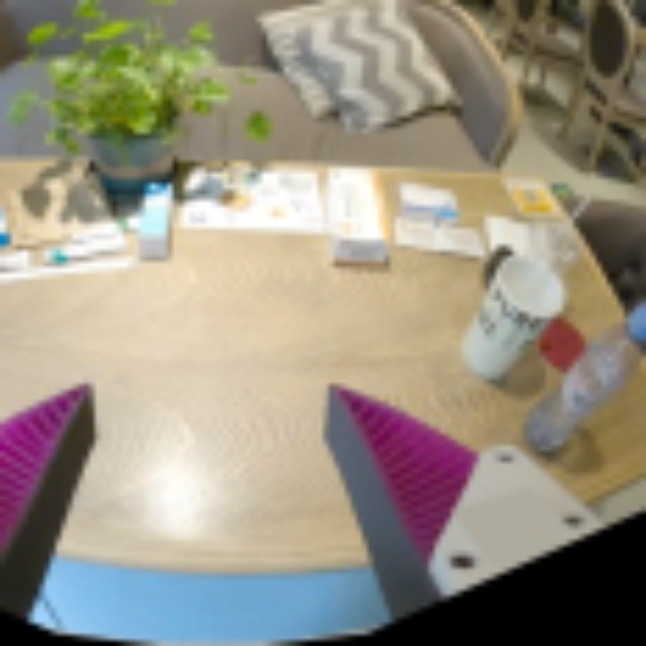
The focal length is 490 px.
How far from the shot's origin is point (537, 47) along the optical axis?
2.530 metres

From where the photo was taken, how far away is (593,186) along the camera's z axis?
2.302 meters

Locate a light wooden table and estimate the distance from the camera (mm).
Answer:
(203, 370), 535 mm

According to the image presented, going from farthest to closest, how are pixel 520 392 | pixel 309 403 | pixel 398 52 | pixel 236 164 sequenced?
pixel 398 52 → pixel 236 164 → pixel 520 392 → pixel 309 403

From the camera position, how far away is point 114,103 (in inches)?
21.44

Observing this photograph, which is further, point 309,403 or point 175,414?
point 309,403

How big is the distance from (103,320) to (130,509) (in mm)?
241

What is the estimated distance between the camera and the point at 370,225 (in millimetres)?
650

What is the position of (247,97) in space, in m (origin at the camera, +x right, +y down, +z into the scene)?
(-0.210, -0.666, 1.324)

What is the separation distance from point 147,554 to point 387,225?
0.557 metres

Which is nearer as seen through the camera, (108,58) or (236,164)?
(108,58)

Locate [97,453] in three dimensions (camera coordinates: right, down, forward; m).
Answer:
(-0.218, 0.144, 0.448)

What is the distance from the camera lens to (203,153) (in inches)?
46.33

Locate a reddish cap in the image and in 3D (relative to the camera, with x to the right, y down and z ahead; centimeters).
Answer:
(559,342), at (34.5, 4.7, 64.4)

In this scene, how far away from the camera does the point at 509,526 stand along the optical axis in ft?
0.285

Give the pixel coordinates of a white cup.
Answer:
(520, 303)

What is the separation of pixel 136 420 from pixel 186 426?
53 mm

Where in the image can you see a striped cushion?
(359, 64)

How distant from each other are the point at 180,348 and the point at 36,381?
0.566ft

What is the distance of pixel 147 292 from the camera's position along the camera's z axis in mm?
585

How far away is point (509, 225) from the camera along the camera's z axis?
2.567 ft

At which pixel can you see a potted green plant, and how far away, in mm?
(130, 103), 544 mm
